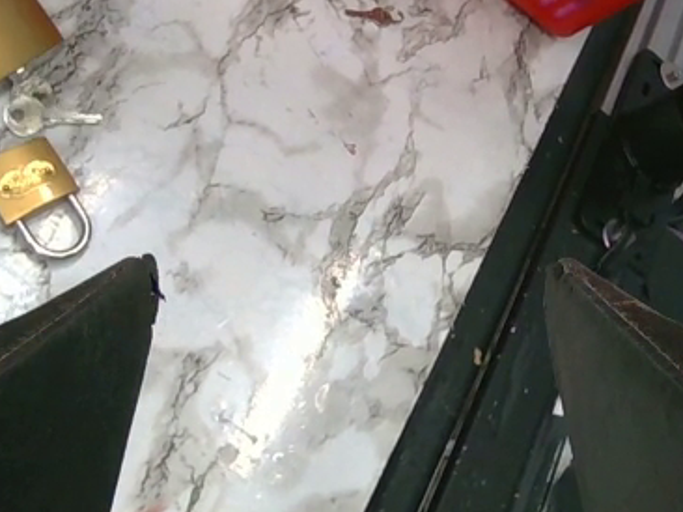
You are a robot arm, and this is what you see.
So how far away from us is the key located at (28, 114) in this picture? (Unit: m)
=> 0.357 m
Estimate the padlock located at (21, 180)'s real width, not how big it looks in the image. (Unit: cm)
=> 3.7 cm
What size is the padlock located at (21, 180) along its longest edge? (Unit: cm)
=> 5.6 cm
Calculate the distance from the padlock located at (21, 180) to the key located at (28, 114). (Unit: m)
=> 0.040 m
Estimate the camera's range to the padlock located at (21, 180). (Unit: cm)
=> 33.3 cm
